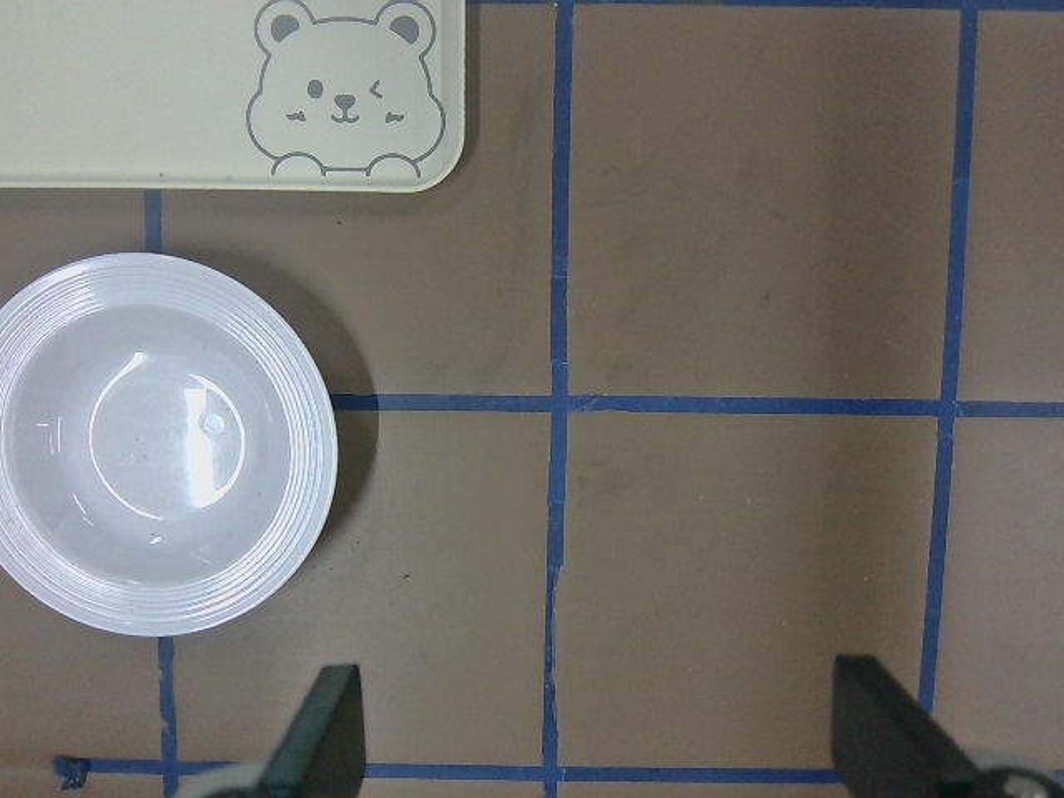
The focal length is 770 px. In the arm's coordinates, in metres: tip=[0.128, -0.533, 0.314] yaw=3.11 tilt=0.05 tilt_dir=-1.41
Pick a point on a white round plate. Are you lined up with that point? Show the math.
White round plate: at (168, 428)
Going straight down, the gripper lands at: (562, 473)
Error right in the image ≈ -0.238 m
Error up in the image ≈ 0.032 m
Image right, in the arm's axes = (cos(yaw), sin(yaw)) = (cos(3.11), sin(3.11)) = (-1.000, 0.032)
Image up, in the arm's axes = (-sin(yaw), cos(yaw)) = (-0.032, -1.000)
Move = error right × image right + error up × image up = -0.238 × (-1.000, 0.032) + 0.032 × (-0.032, -1.000) = (0.237, -0.040) m
Target = tip + move = (0.128, -0.533) + (0.237, -0.040) = (0.365, -0.573) m
Length of the move = √(0.237² + (-0.040)²) = 0.240 m
Lined up (within 0.02 m)? 0.240 ≥ 0.02, so no
